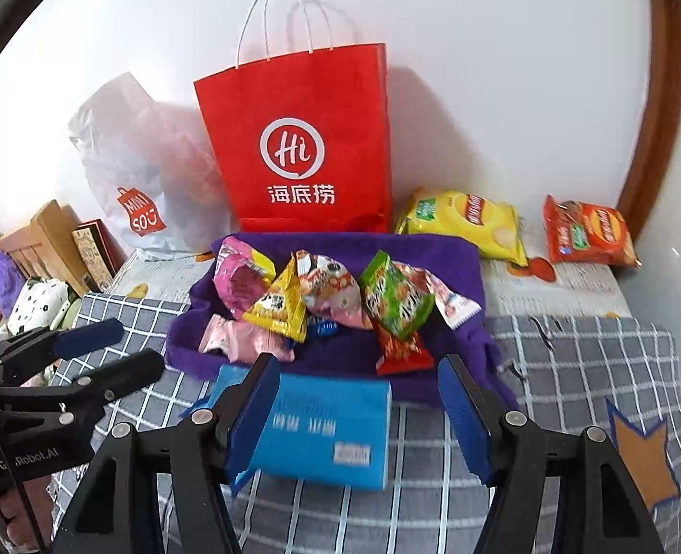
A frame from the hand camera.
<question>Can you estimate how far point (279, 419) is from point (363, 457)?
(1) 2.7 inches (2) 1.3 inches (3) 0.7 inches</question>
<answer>1</answer>
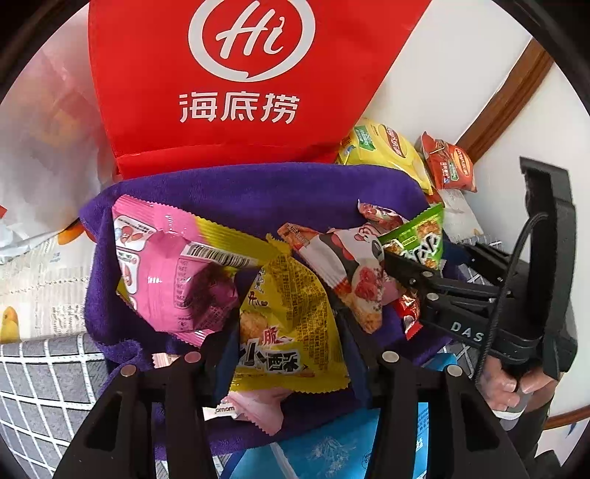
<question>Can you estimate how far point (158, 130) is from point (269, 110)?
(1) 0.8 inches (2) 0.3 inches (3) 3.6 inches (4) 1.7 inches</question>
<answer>3</answer>
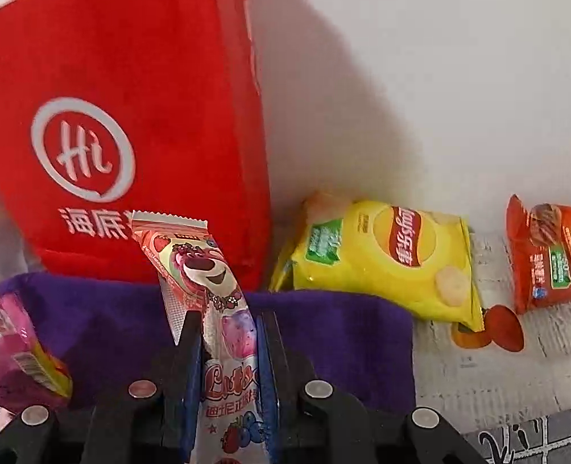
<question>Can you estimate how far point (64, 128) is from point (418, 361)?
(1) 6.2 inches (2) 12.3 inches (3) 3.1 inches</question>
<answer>2</answer>
